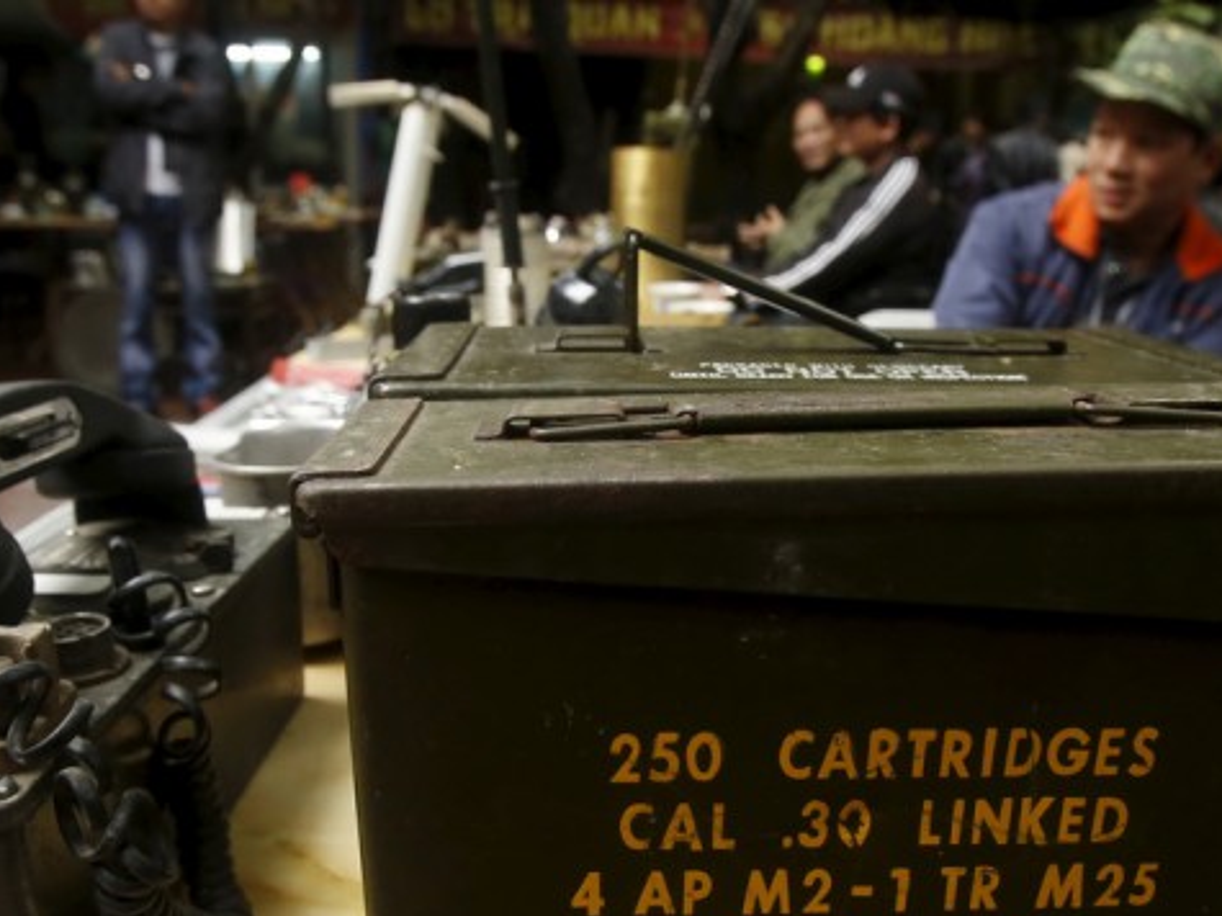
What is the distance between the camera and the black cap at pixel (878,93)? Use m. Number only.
4.152
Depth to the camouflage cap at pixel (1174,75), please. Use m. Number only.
2.369
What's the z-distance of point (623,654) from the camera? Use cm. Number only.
121.8
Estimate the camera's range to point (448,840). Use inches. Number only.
49.1
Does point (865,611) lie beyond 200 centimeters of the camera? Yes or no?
no
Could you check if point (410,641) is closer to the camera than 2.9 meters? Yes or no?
yes
